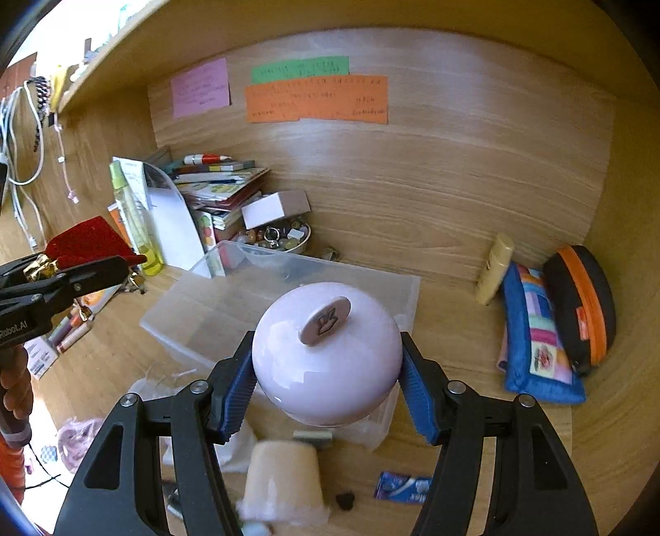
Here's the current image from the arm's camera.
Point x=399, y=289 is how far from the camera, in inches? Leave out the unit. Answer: 10.4
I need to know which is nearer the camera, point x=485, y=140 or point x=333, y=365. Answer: point x=333, y=365
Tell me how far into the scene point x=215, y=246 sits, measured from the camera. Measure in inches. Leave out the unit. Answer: 12.5
